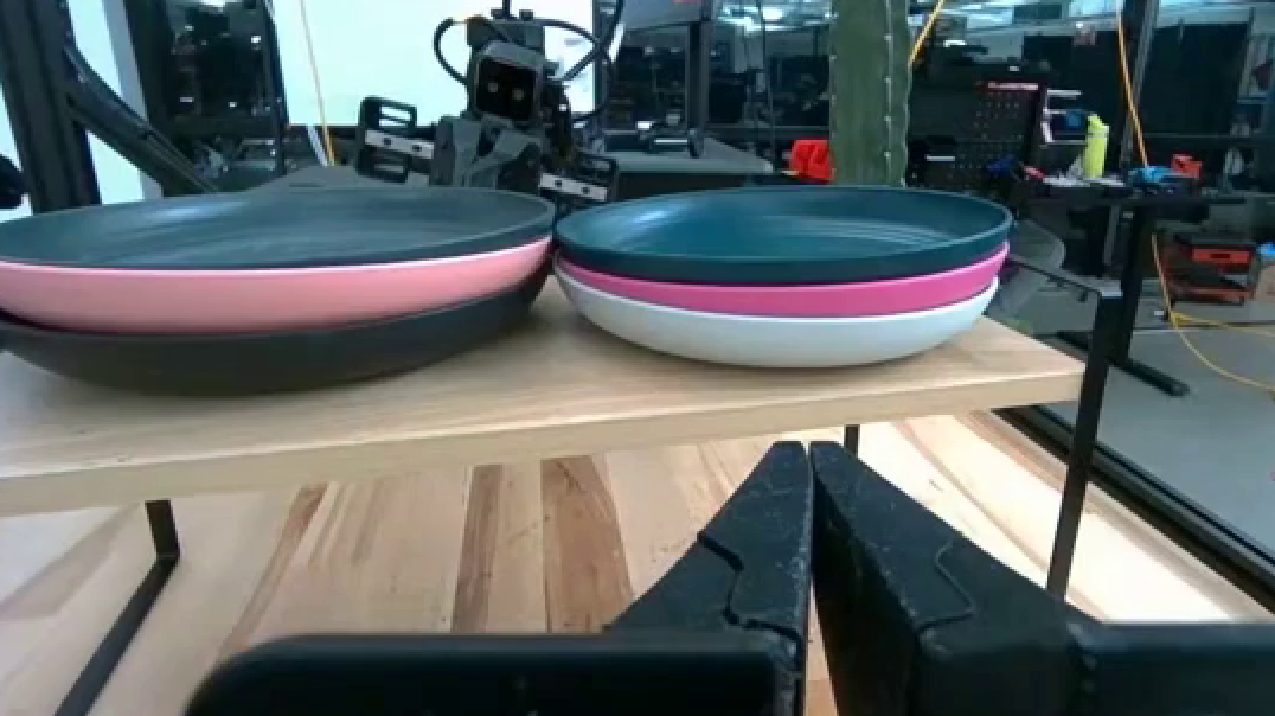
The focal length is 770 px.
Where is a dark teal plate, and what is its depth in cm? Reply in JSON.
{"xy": [750, 235], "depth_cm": 39.7}
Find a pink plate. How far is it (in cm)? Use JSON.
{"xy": [911, 292], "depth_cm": 26.5}
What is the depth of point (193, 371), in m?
0.23
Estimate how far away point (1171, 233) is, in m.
4.12
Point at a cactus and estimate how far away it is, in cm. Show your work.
Position in the image: (870, 8)
Edges: (830, 68), (908, 68)
Size in the image = 908 − 830 = 78 px
Real size ≈ 6.3 cm
Distance from the camera = focal length × real size / size in the image = 770 × 6.3 / 78 = 62.2 cm
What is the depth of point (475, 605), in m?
0.37
